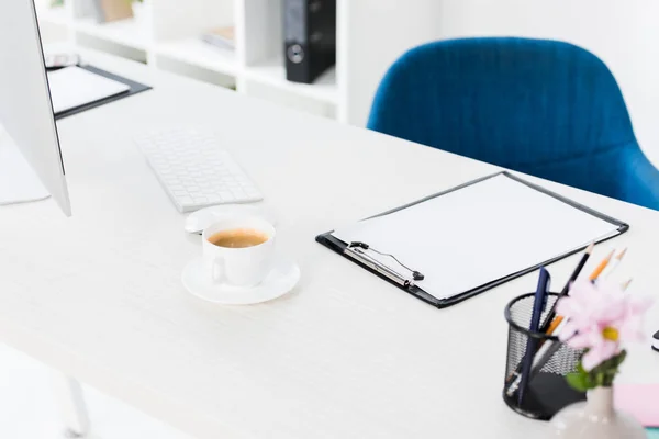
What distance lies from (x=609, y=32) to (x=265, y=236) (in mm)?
1557

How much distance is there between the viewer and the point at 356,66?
238 cm

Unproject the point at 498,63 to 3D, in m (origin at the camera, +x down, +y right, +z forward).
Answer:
(-0.29, 0.31, 1.61)

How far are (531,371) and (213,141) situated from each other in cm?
76

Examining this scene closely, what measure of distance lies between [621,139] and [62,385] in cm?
120

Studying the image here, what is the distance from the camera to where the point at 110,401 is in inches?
75.5

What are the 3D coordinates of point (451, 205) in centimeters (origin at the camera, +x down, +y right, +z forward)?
(-2, 17, 119)

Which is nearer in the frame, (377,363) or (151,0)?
(377,363)

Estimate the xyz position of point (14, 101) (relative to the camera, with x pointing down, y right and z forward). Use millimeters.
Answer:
(-133, -354, 986)

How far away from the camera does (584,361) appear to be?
62 centimetres

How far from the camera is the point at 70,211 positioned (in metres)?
1.08

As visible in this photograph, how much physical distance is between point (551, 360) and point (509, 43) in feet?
3.05

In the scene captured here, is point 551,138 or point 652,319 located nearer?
point 652,319

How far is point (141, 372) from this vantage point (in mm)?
864

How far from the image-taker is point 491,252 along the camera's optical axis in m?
1.07

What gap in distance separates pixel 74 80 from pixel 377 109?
578 mm

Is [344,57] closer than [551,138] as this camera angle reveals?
No

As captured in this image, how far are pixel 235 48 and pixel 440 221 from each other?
1.66m

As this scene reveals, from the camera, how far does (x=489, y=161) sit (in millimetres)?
1642

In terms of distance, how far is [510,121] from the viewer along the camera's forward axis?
162 cm

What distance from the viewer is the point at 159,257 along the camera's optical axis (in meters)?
1.07

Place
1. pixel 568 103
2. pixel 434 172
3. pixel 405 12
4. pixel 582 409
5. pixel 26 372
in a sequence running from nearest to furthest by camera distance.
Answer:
1. pixel 582 409
2. pixel 434 172
3. pixel 568 103
4. pixel 26 372
5. pixel 405 12

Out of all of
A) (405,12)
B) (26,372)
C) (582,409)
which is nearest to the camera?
(582,409)
